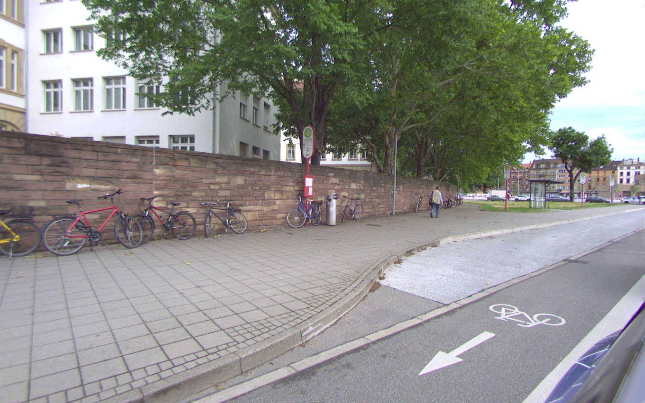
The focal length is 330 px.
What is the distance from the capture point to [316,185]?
13.1 metres

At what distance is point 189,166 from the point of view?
898cm

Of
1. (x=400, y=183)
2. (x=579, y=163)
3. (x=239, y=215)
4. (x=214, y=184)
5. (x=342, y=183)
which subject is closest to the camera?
(x=214, y=184)

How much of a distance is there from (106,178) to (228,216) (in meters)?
3.12

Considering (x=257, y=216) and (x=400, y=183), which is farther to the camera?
(x=400, y=183)

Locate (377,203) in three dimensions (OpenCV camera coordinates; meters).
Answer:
(3.05, 0.27, 17.13)

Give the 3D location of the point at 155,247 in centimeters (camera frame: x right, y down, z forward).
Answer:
(-358, 105, 735)

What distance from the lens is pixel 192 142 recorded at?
19172 millimetres

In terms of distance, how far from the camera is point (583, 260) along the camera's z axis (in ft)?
27.6

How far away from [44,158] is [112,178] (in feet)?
4.13

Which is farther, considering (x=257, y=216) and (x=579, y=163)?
(x=579, y=163)

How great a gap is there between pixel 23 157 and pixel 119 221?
204 centimetres

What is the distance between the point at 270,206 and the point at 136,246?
15.3ft

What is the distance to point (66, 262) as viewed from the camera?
576 cm

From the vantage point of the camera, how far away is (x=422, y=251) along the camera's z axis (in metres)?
8.85

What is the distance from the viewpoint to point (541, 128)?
1050 inches

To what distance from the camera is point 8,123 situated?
20715mm

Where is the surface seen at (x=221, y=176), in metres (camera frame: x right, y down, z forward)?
(-2.82, -0.59, 9.73)

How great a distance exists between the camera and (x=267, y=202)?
439 inches

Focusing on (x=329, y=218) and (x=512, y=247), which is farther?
(x=329, y=218)

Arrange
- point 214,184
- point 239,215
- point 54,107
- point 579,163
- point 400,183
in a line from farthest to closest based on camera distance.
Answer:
1. point 579,163
2. point 54,107
3. point 400,183
4. point 239,215
5. point 214,184

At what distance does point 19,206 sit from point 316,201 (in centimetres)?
859

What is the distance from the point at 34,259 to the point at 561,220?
22356mm
